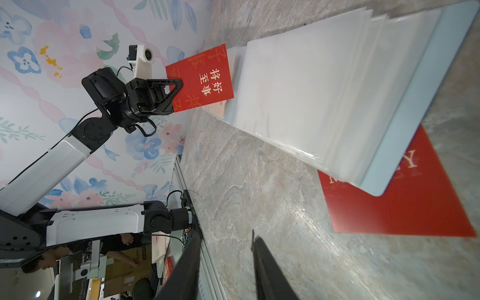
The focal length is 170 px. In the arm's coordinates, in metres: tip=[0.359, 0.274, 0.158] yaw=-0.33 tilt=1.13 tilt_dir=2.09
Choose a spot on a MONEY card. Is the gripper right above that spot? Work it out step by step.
MONEY card: pixel (403, 208)
Spot straight below the gripper: (351, 218)
Gap right in the image ≈ 0.040 m
Gap up in the image ≈ 0.015 m
Image right, in the arm's axes = (cos(yaw), sin(yaw)) = (cos(-0.33), sin(-0.33)) = (0.946, -0.324)
Image up, in the arm's axes = (-sin(yaw), cos(yaw)) = (0.324, 0.946)
Move = gap right × image right + gap up × image up = 0.040 × (0.946, -0.324) + 0.015 × (0.324, 0.946) = (0.043, 0.001) m
Target = tip + move = (0.359, 0.274) + (0.043, 0.001) = (0.402, 0.275) m
Distance to move = √(0.043² + 0.001²) = 0.043 m
Lined up (within 0.02 m)? 0.043 ≥ 0.02, so no
